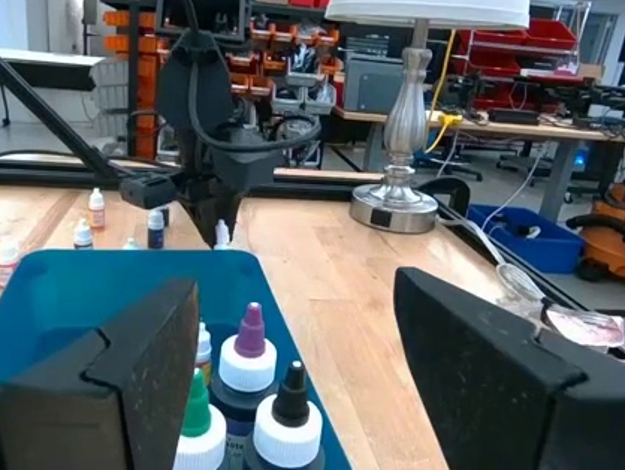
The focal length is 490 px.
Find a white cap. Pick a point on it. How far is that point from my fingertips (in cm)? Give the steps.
Where the fingertips would meet: pixel (297, 284), depth ≈ 10.9 cm
White cap: pixel (287, 445), depth ≈ 19.0 cm
Ahead = object depth − fingertip depth = 19.0 − 10.9 = 8.1 cm
Right of the fingertips ≈ 0.4 cm
Down from the fingertips ≈ 7.7 cm
Total distance = √(ahead² + right² + down²) = √(8.1² + 0.4² + 7.7²) = 11.2 cm
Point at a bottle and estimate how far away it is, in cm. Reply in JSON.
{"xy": [244, 374], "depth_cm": 22.7}
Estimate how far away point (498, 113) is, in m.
2.533
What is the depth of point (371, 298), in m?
0.499
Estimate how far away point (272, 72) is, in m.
2.275
